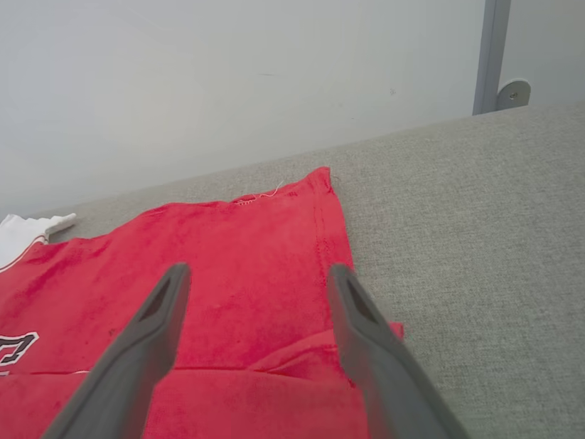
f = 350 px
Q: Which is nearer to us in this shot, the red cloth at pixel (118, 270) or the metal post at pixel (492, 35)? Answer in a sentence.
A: Out of the red cloth at pixel (118, 270) and the metal post at pixel (492, 35), closest to the camera is the red cloth.
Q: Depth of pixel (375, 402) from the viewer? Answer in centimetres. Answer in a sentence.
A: The picture puts pixel (375, 402) at a depth of 7.1 centimeters.
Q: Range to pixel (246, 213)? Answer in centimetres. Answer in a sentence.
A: The z-distance from the camera to pixel (246, 213) is 27.0 centimeters.
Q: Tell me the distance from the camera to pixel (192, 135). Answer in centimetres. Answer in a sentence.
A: The distance between the lens and pixel (192, 135) is 51.1 centimeters.
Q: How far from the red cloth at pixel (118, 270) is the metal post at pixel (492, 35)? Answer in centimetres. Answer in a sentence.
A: The distance separating the metal post at pixel (492, 35) and the red cloth at pixel (118, 270) is roughly 49.3 centimeters.
